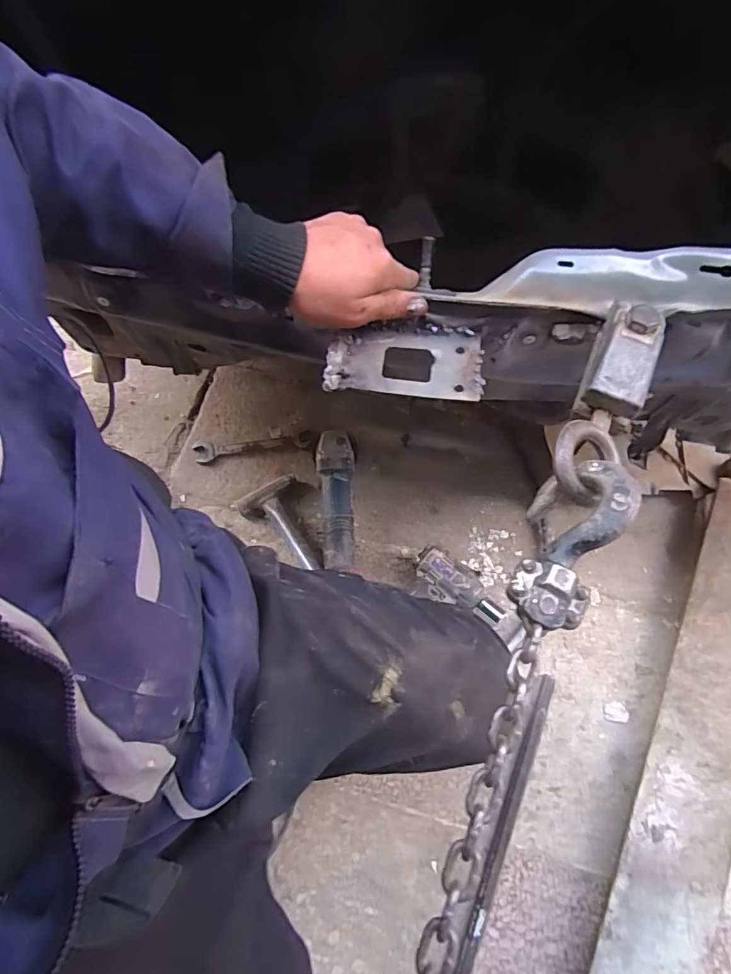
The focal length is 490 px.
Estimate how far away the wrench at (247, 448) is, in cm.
98.1
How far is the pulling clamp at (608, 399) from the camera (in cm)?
39.9
